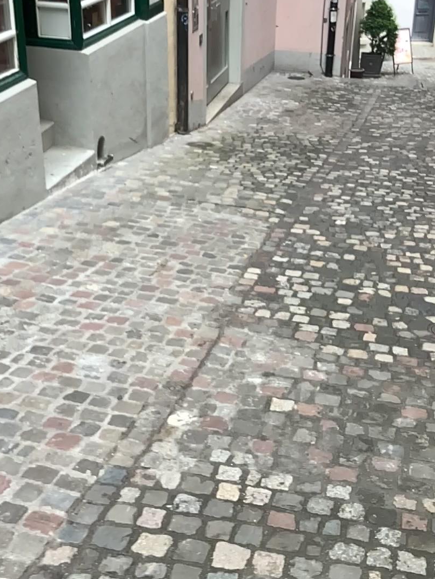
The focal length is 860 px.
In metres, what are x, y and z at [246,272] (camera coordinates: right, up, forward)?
(0.15, 0.09, 4.46)

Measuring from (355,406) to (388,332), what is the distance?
0.72 metres

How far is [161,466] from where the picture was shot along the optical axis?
9.34 feet

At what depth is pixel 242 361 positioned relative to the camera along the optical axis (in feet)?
11.7

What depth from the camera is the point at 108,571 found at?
2.35 m

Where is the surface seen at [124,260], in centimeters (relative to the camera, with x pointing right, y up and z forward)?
(-48, 15, 450)

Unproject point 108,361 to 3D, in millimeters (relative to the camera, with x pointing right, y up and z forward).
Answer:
(-439, -289, 3505)

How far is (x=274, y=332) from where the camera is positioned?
3.85m

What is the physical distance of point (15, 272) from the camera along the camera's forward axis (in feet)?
14.0

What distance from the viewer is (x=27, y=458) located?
2.83m

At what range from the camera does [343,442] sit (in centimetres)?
304

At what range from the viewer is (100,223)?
194 inches

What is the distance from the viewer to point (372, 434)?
10.1 ft
